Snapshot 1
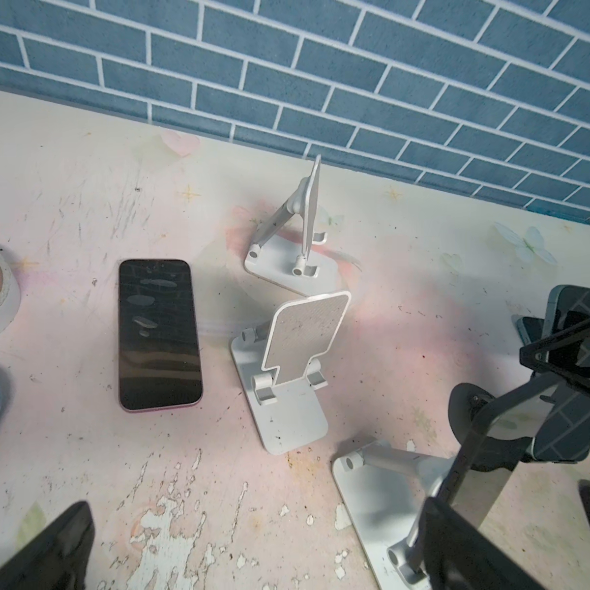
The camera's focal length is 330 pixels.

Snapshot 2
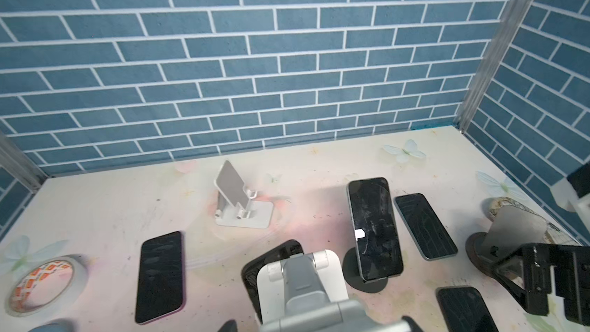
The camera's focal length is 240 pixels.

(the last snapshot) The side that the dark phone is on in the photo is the right.
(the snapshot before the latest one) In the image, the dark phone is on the left.
